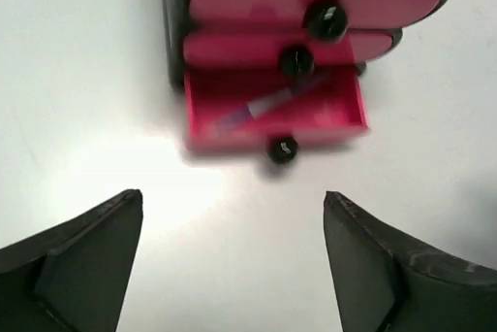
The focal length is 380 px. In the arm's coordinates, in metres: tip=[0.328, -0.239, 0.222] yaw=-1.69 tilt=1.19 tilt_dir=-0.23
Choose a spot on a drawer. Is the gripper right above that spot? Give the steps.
Drawer: pixel (209, 48)
Spot straight below the gripper: (179, 239)
Offset right in the image ≈ 0.007 m
Offset up in the image ≈ 0.141 m
Image right, in the arm's axes = (cos(yaw), sin(yaw)) = (cos(-1.69), sin(-1.69)) = (-0.119, -0.993)
Image up, in the arm's axes = (-sin(yaw), cos(yaw)) = (0.993, -0.119)
Move = offset right * image right + offset up * image up = 0.007 * (-0.119, -0.993) + 0.141 * (0.993, -0.119) = (0.139, -0.024) m
Goal = tip + move = (0.328, -0.239) + (0.139, -0.024) = (0.467, -0.263) m
Distance to move = sqrt(0.139^2 + (-0.024)^2) = 0.141 m
Lined up (within 0.02 m)? 0.141 >= 0.02, so no
